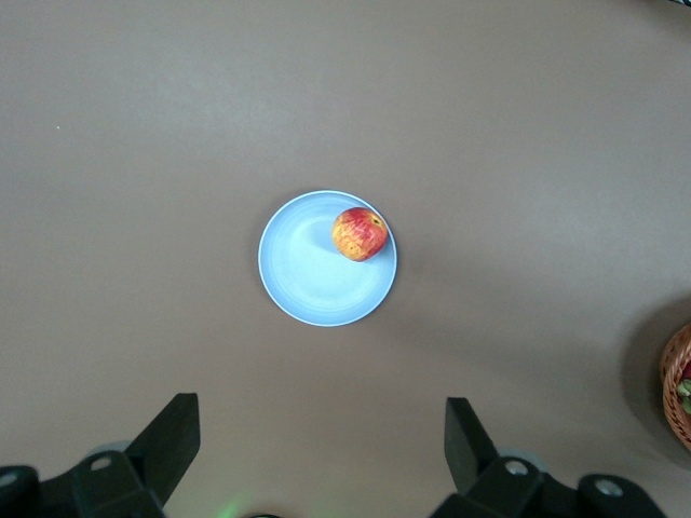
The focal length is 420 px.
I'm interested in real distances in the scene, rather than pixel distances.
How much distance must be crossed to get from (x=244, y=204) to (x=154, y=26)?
271 mm

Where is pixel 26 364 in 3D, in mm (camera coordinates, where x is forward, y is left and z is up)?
(667, 518, -162)

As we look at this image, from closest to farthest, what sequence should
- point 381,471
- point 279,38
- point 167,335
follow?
1. point 279,38
2. point 167,335
3. point 381,471

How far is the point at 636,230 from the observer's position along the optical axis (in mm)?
622

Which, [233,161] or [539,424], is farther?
[539,424]

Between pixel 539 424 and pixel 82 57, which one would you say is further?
pixel 539 424

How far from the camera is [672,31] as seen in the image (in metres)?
0.573

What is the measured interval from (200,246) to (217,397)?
248 millimetres

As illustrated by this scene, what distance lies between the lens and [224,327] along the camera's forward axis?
25.70 inches

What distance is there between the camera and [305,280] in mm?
628

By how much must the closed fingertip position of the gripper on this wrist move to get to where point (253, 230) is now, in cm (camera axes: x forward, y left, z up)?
(46.0, 13.2, 11.2)

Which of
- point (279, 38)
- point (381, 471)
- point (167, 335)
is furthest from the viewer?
point (381, 471)

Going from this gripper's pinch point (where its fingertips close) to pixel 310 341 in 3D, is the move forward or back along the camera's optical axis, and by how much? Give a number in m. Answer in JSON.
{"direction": "forward", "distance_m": 0.492}

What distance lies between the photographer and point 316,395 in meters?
0.674

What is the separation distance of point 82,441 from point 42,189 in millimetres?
416

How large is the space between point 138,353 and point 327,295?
31.9cm

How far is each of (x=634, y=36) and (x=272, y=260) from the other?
595 millimetres

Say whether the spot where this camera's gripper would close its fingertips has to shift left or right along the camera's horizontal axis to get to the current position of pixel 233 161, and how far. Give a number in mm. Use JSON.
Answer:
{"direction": "left", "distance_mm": 157}

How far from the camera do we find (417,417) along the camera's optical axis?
67.9 cm

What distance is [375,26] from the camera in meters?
0.573

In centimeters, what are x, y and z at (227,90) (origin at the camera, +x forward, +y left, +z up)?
(58.8, 17.2, 24.5)

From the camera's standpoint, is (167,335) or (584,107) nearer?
(584,107)

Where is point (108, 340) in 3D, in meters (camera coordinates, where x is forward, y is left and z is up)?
(0.659, 0.381, -0.122)

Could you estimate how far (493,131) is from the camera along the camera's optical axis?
1.957 feet

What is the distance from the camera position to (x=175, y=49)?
57.9 centimetres

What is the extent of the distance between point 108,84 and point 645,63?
75.5 cm

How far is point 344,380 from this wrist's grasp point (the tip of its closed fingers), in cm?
51.9
